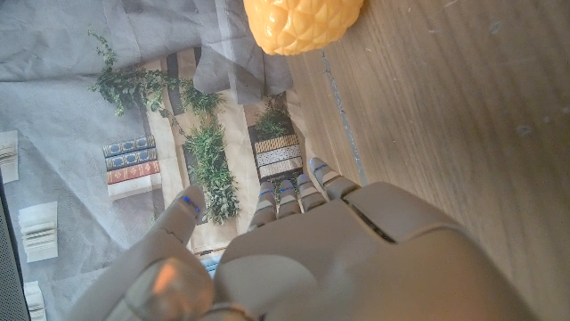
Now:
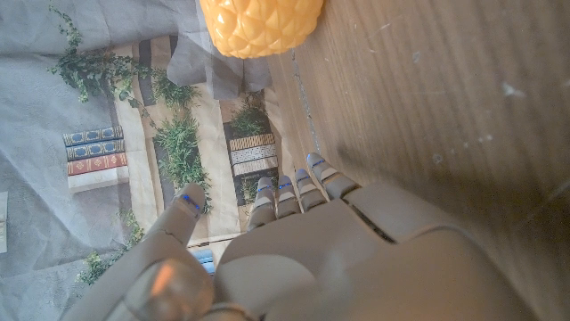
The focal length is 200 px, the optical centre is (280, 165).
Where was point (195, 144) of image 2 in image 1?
[222, 149]
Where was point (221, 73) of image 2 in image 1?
[243, 79]
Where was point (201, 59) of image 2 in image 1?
[224, 67]
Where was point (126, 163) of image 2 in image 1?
[159, 170]
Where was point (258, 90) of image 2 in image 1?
[280, 92]
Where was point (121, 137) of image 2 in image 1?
[153, 146]
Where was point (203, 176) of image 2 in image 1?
[230, 179]
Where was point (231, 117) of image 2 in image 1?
[255, 120]
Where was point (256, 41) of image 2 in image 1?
[303, 36]
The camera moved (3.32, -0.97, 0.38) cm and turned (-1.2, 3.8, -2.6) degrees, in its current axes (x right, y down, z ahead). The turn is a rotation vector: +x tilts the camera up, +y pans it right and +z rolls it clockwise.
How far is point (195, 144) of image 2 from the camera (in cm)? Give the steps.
Same point in image 1: (222, 149)
Lens distortion: small
Corrected for the turn = (222, 149) rotated by (1.2, -3.8, 2.6) degrees = (208, 141)
Shift in x = 208 - 195 = 13 px
Pixels from centre = 208 - 280 = -72 px
Depth = (focal length * move right - pixels from centre * move ahead) / shift = (200 * 3.32 - (-72) * 0.38) / 13 = (664 - (-27.36)) / 13 = 691.36 / 13 = 53.2 cm
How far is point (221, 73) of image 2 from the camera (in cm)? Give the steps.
Same point in image 1: (243, 79)
Lens distortion: small, but non-square pixels can throw off triangulation
Depth by eye: about 56.3 cm
